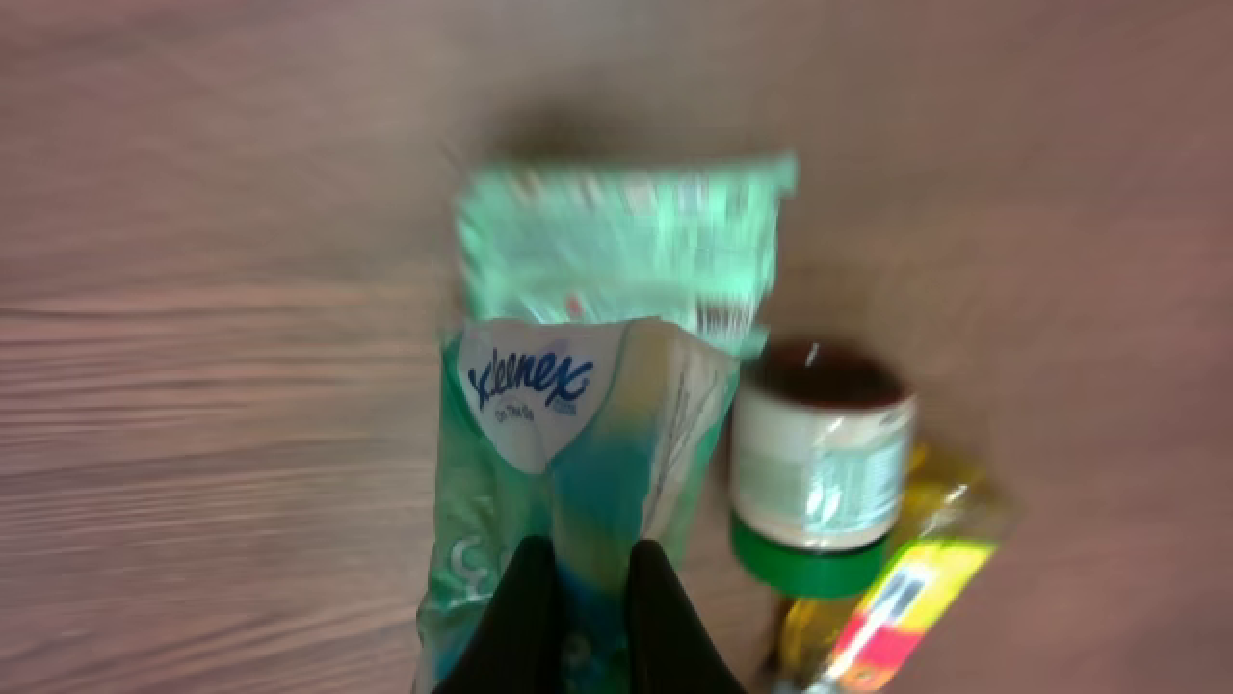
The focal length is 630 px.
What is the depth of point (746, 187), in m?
0.223
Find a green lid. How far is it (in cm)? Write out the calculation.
Location: (806, 575)
Edges: (734, 551), (877, 573)
Apparent size = √((877 - 734)² + (573 - 551)²) = 145 px
Physical size ≈ 5.5 cm
Depth = focal length × physical size / apparent size = 630 × 5.5 / 145 = 23.9 cm
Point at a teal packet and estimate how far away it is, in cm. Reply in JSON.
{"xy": [644, 222], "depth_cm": 22.2}
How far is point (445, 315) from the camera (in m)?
0.253
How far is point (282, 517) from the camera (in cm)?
28.1
